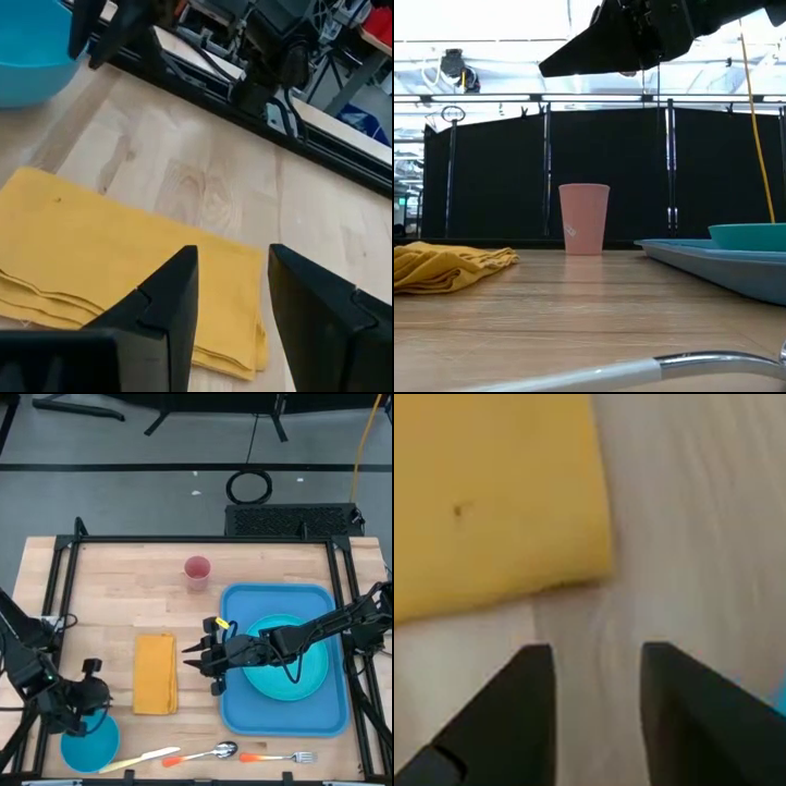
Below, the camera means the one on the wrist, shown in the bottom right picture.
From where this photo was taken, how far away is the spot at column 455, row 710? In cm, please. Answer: About 21.0 centimeters from the camera.
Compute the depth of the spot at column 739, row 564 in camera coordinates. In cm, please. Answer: 22.3 centimeters, roughly.
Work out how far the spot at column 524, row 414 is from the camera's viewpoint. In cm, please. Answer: It's about 21.7 centimeters away.
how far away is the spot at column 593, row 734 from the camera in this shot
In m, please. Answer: I'd say 0.210 meters.
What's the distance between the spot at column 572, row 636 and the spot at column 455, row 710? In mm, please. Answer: approx 38 millimeters
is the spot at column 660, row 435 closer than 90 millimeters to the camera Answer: No
